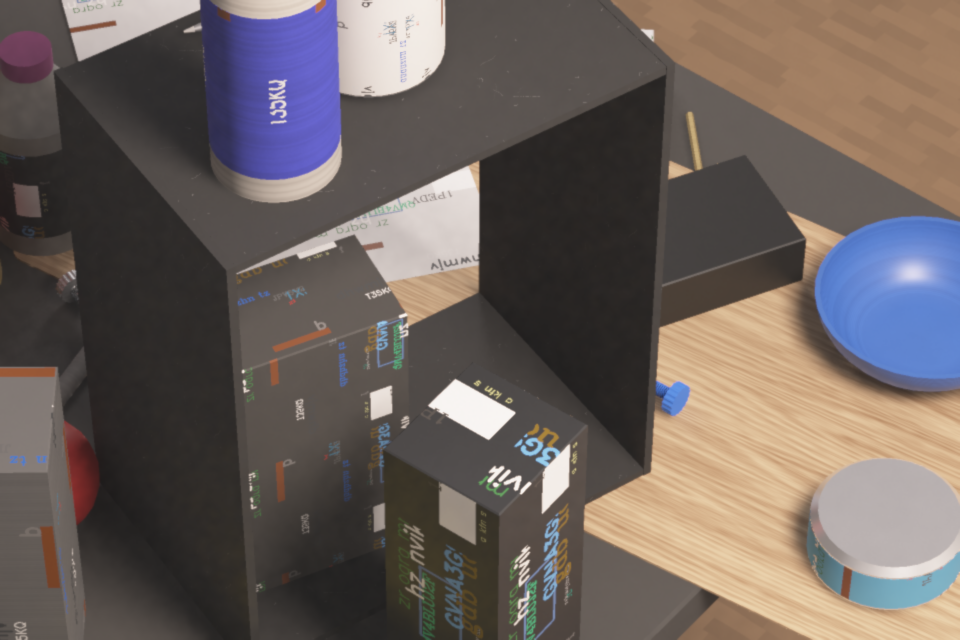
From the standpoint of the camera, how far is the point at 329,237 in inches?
84.12

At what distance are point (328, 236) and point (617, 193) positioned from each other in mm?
294

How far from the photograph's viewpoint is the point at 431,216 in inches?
84.61

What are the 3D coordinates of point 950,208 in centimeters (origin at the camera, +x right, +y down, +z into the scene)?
(43.3, -10.3, 333.1)

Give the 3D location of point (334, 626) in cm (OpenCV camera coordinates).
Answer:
(-7.8, 16.3, 192.9)

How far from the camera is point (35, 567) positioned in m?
1.811

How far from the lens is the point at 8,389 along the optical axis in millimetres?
1795

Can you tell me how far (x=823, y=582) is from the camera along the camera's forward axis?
195.3cm

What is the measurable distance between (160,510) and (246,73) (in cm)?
35.0

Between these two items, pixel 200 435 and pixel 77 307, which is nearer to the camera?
pixel 200 435

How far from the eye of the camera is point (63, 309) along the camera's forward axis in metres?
2.098

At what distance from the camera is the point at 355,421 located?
74.12 inches

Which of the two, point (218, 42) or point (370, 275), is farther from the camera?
point (370, 275)

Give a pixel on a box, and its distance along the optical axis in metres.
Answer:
(725, 240), 2.087 metres

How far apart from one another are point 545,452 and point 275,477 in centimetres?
18.6

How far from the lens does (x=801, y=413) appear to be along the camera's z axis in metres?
2.043

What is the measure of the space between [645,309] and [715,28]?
5.277 ft

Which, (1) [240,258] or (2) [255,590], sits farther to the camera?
(2) [255,590]
